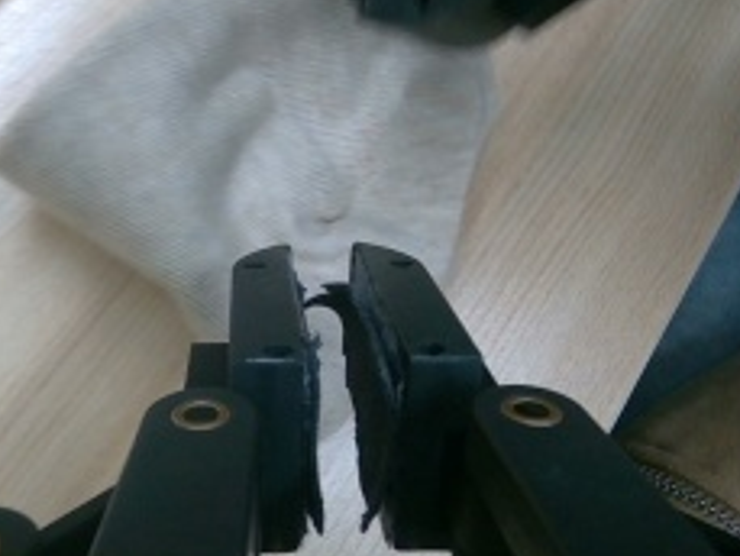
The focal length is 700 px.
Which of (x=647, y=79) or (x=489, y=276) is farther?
(x=647, y=79)

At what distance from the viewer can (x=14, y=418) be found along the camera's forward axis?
0.128 metres

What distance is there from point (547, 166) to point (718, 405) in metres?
0.110

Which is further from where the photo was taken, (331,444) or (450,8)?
(331,444)

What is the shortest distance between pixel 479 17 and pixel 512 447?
69mm

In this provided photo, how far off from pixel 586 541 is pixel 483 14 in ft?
0.259

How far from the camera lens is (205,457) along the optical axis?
61mm

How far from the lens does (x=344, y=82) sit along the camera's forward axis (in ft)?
0.493

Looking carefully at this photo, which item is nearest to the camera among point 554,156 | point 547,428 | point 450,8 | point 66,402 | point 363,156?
point 547,428

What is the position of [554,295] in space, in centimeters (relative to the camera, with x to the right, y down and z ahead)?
(4.3, 0.5, 17.6)

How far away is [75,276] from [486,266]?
93 mm

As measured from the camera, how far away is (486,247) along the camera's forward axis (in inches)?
6.78

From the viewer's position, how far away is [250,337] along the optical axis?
73 millimetres

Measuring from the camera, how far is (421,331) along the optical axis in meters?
0.078

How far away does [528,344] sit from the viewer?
0.562ft

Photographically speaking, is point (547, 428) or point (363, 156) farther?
point (363, 156)

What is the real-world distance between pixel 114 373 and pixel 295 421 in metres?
0.079

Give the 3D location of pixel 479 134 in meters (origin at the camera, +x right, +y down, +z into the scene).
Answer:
(0.025, -0.033, 0.169)

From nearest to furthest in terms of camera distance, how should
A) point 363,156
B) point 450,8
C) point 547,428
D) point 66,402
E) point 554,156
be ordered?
1. point 547,428
2. point 450,8
3. point 66,402
4. point 363,156
5. point 554,156

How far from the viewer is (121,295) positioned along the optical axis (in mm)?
140

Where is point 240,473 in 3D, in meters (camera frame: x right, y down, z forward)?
(-0.011, 0.017, 0.059)

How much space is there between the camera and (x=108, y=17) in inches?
5.95

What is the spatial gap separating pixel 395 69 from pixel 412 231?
0.035m
